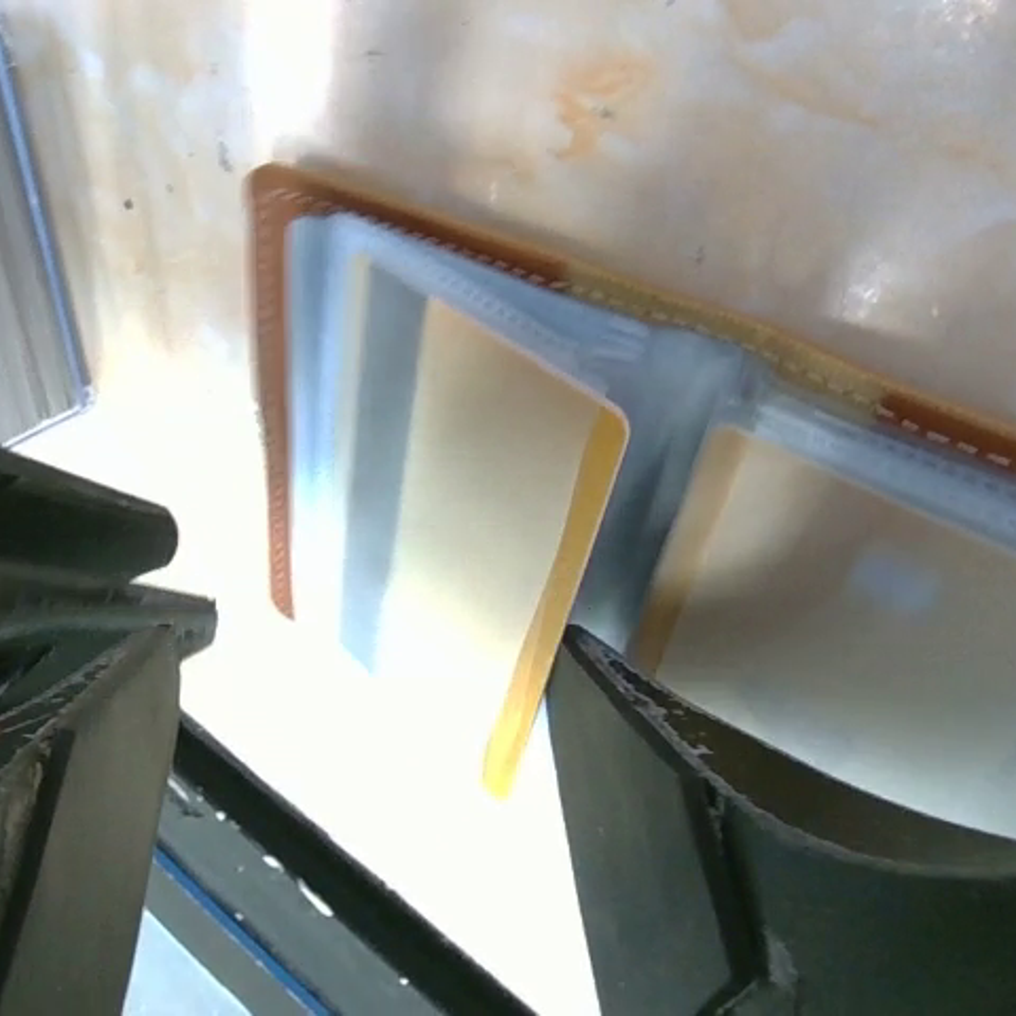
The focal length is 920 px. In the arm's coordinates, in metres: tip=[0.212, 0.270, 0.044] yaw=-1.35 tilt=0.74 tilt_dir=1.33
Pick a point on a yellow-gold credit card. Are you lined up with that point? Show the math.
Yellow-gold credit card: pixel (473, 530)
Going straight down, the gripper lands at: (428, 587)
Offset right in the picture: about 0.009 m
Offset up in the picture: about 0.016 m
Picture right, in the arm's axes = (cos(yaw), sin(yaw)) = (cos(-1.35), sin(-1.35)) = (0.219, -0.976)
Picture up, in the arm's axes = (-sin(yaw), cos(yaw)) = (0.976, 0.219)
Move = offset right * picture right + offset up * picture up = 0.009 * (0.219, -0.976) + 0.016 * (0.976, 0.219) = (0.018, -0.005) m
New position = tip + move = (0.212, 0.270) + (0.018, -0.005) = (0.230, 0.265) m
Distance to move = sqrt(0.018^2 + (-0.005)^2) = 0.019 m
Lined up (within 0.02 m)? 0.019 < 0.02, so yes
